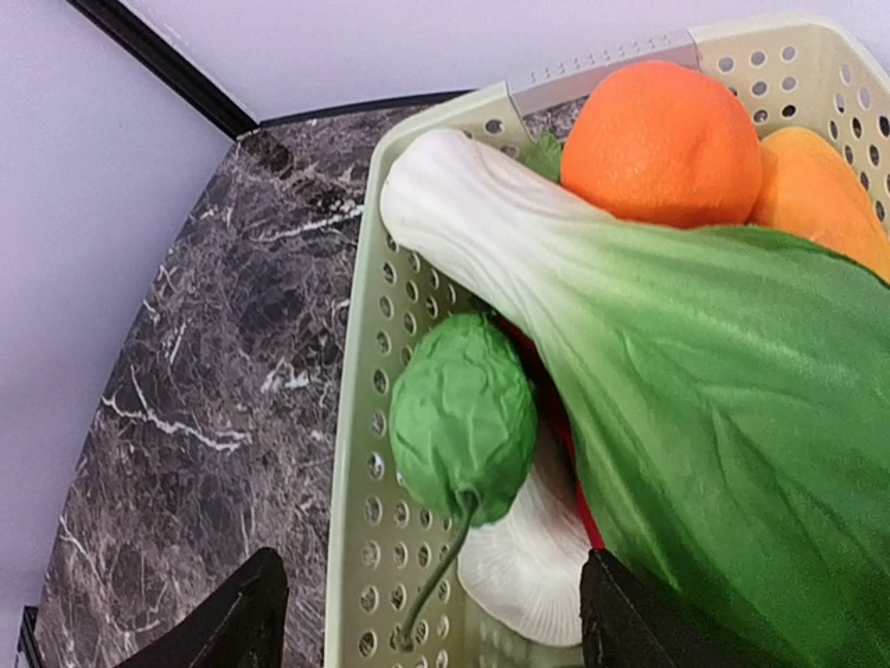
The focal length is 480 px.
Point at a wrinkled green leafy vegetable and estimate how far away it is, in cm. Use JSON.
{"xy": [462, 411], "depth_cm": 10.4}
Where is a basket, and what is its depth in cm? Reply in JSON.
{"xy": [798, 70], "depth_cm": 13.3}
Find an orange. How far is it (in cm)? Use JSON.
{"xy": [662, 149], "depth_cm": 12.2}
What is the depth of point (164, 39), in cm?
42.4
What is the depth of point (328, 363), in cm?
28.0
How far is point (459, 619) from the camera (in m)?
0.168
